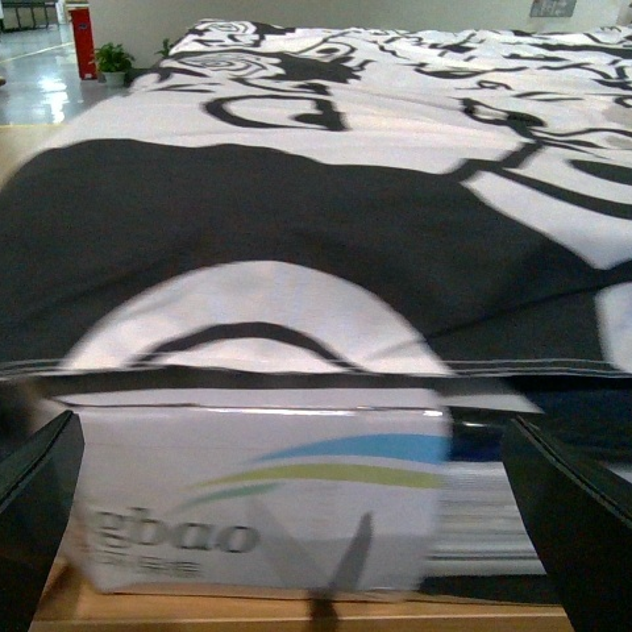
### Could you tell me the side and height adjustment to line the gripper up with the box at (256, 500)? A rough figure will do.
0 inches to the left; 4 inches down

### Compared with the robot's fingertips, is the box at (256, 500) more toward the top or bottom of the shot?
bottom

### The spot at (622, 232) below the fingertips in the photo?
no

